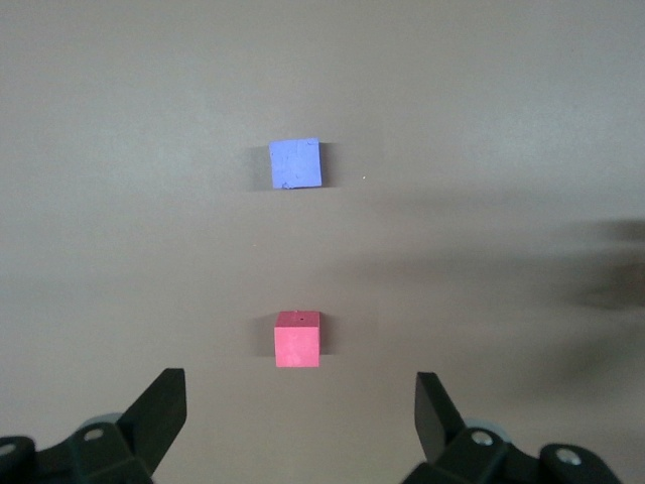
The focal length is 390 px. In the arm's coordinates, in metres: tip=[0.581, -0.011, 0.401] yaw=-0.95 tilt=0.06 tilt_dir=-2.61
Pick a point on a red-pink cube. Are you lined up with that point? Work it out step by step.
Red-pink cube: at (296, 332)
Spot straight below the gripper: (320, 249)
Gap right in the image ~ -0.033 m
Gap up in the image ~ -0.106 m
Image right, in the arm's axes = (cos(yaw), sin(yaw)) = (cos(-0.95), sin(-0.95)) = (0.582, -0.813)
Image up, in the arm's axes = (-sin(yaw), cos(yaw)) = (0.813, 0.582)
Move = gap right * image right + gap up * image up = -0.033 * (0.582, -0.813) + (-0.106) * (0.813, 0.582) = (-0.105, -0.035) m
Goal = tip + move = (0.581, -0.011) + (-0.105, -0.035) = (0.476, -0.046) m
Distance to move = sqrt((-0.105)**2 + (-0.035)**2) = 0.111 m
Lined up (within 0.02 m)? 0.111 >= 0.02, so no
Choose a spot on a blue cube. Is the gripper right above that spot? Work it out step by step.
Blue cube: at (294, 156)
Spot straight below the gripper: (320, 249)
Gap right in the image ~ -0.028 m
Gap up in the image ~ 0.126 m
Image right, in the arm's axes = (cos(yaw), sin(yaw)) = (cos(-0.95), sin(-0.95)) = (0.582, -0.813)
Image up, in the arm's axes = (-sin(yaw), cos(yaw)) = (0.813, 0.582)
Move = gap right * image right + gap up * image up = -0.028 * (0.582, -0.813) + 0.126 * (0.813, 0.582) = (0.086, 0.096) m
Goal = tip + move = (0.581, -0.011) + (0.086, 0.096) = (0.667, 0.085) m
Distance to move = sqrt(0.086**2 + 0.096**2) = 0.129 m
Lined up (within 0.02 m)? 0.129 >= 0.02, so no
